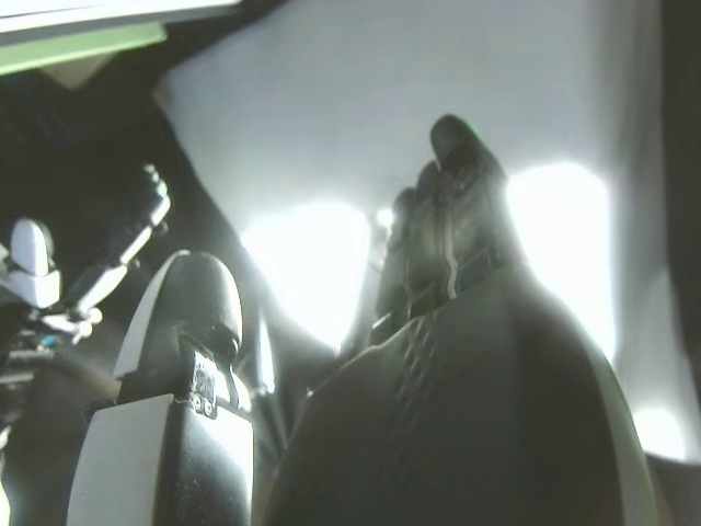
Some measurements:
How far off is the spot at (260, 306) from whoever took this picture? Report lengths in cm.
66.0 centimeters
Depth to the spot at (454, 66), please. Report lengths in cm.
28.9 centimeters
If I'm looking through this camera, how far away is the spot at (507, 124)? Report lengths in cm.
29.2 centimeters
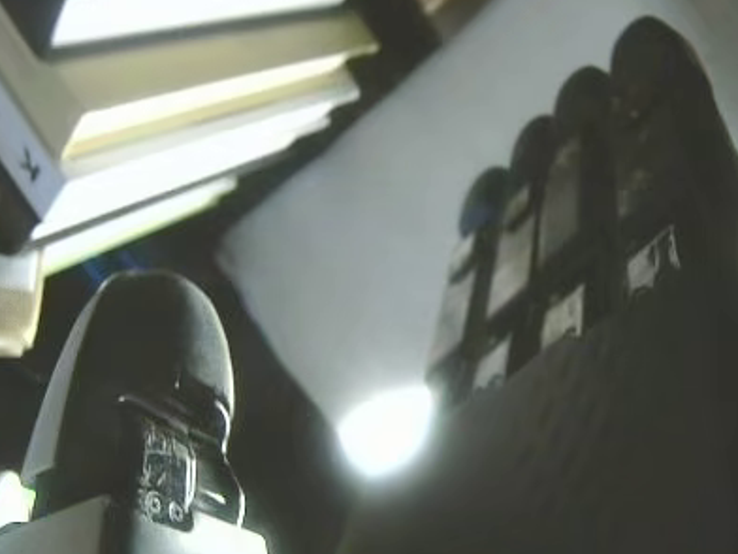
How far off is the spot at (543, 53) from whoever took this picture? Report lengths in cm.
37.5 centimeters
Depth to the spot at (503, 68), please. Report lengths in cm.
39.6 centimeters
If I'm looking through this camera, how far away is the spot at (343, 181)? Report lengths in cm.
52.4 centimeters
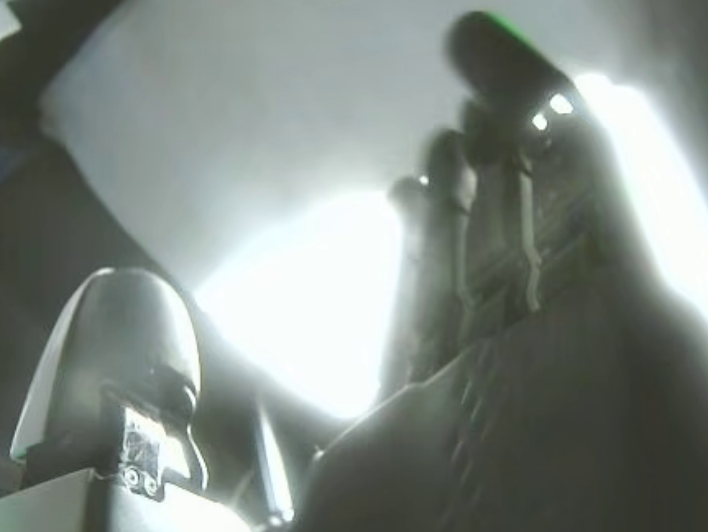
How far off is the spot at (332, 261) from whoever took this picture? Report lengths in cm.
45.5 centimeters
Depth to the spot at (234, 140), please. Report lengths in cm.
42.9 centimeters
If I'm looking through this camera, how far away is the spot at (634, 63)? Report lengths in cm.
25.6 centimeters
